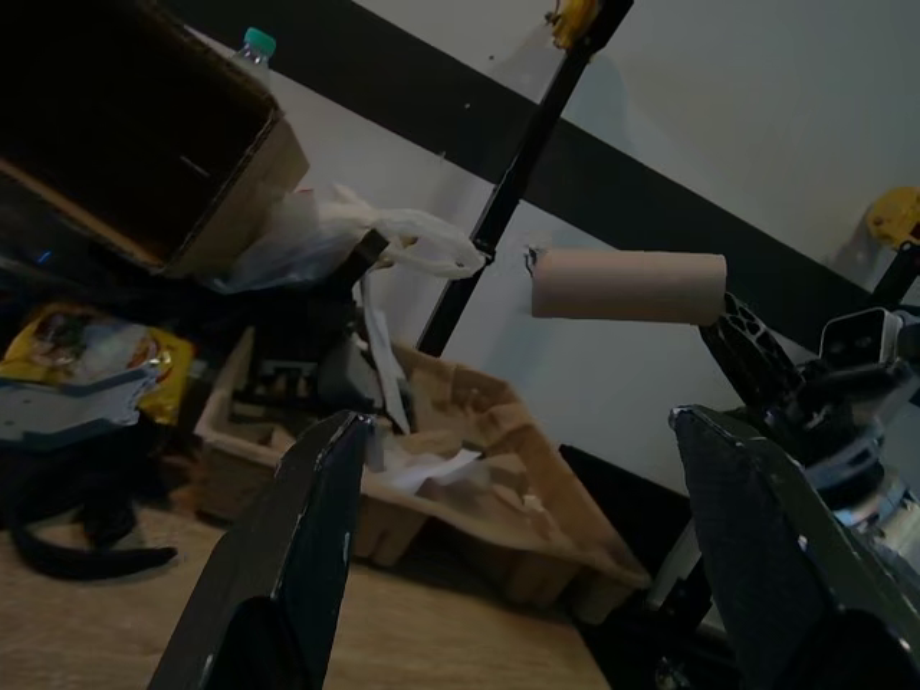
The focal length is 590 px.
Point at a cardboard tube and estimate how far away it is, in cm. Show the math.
Pixel: (580, 283)
Opposite edges: (534, 281), (725, 290)
Size in the image = √((725 - 534)² + (290 - 281)²) = 191 px
True size ≈ 10.5 cm
Distance from the camera = focal length · true size / size in the image = 590 · 10.5 / 191 = 32.4 cm
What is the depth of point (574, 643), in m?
0.370
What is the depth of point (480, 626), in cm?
34.6
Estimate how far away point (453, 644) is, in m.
0.321
